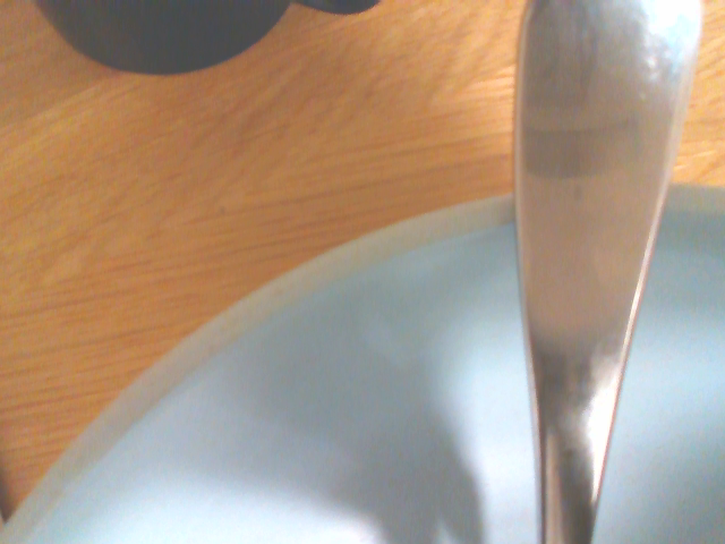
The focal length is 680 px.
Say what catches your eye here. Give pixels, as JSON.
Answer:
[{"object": "silver-grey spoon", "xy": [588, 227]}]

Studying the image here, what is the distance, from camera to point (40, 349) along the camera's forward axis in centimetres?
21.4
